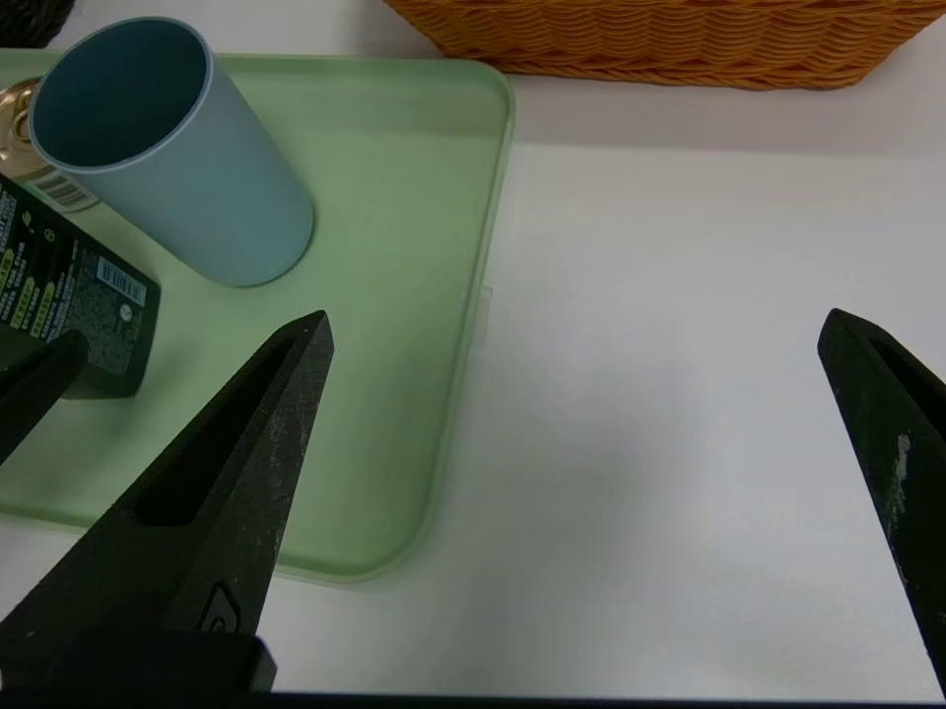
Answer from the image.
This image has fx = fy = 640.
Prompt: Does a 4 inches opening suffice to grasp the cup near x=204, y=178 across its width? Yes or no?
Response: yes

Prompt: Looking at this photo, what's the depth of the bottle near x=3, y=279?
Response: Along the camera's viewing axis, the bottle near x=3, y=279 is 9.3 inches out.

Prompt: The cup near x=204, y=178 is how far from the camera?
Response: In this image, the depth of the cup near x=204, y=178 is roughly 9.6 inches.

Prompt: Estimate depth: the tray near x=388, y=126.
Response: The camera sees the tray near x=388, y=126 at a depth of 13.6 inches.

